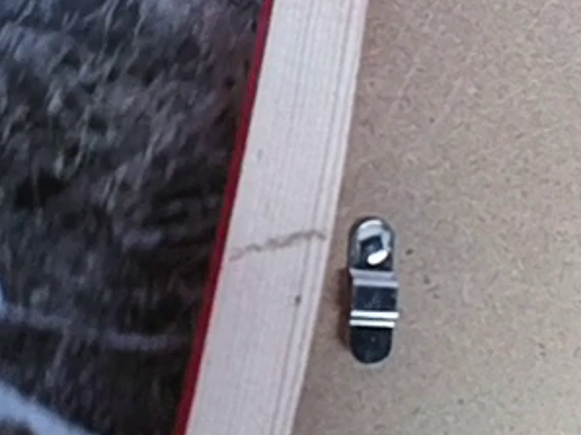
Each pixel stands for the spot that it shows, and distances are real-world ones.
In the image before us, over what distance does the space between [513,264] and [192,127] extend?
63 mm

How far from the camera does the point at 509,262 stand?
0.12 meters

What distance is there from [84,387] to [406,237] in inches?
2.39

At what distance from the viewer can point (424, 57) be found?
0.12 metres

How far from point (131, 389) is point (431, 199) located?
0.06 m

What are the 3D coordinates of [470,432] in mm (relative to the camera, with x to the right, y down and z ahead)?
(34, 38, 115)

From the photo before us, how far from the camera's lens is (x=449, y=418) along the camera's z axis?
0.373ft

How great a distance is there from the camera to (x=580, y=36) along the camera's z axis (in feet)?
0.41

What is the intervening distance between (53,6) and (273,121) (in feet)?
0.16

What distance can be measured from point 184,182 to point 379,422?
0.05 m

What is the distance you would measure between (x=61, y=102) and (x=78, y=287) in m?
0.03

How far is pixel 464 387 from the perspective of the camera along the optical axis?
0.374ft

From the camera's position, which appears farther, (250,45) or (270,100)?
(250,45)

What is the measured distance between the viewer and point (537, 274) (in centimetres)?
11.7

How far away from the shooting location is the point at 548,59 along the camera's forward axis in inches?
4.83

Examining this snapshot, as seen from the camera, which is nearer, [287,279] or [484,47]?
[287,279]

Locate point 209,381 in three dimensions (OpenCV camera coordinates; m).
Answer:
(-0.012, 0.024, 0.098)

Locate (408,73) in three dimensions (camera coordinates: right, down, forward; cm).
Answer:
(2.2, -2.6, 11.8)

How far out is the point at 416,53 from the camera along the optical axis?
11.8cm

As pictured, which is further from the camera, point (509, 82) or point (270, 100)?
point (509, 82)

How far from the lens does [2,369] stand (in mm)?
106
